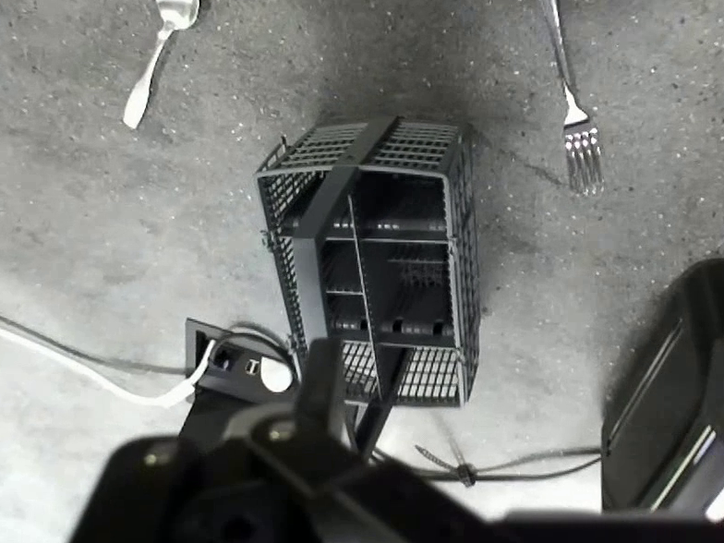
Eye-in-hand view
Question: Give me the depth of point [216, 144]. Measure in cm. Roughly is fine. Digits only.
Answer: 66

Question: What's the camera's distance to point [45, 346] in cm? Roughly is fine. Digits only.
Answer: 90

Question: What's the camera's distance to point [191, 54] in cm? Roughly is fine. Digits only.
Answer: 62

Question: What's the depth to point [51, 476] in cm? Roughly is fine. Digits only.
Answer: 107

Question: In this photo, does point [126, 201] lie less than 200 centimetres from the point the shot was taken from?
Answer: yep

